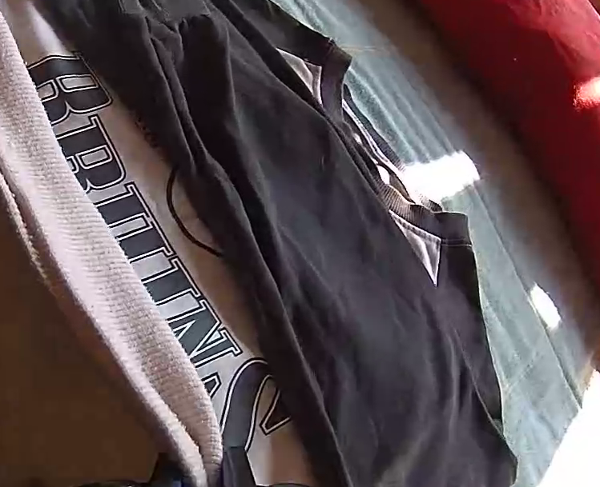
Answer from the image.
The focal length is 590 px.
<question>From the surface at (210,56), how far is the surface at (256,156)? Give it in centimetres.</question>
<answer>6.9 cm</answer>
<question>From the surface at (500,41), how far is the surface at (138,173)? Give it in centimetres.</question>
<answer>49.1 cm</answer>
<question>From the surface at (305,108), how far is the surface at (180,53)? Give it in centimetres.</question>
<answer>8.7 cm</answer>
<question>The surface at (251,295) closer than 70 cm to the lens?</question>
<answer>yes</answer>
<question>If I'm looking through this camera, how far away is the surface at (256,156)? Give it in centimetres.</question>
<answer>34.0 cm</answer>
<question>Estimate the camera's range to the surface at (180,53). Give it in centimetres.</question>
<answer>34.0 cm</answer>
